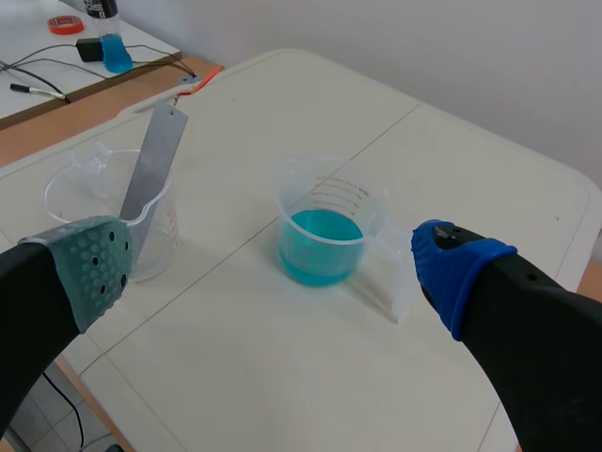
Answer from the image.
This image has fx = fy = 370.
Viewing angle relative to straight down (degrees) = 40°
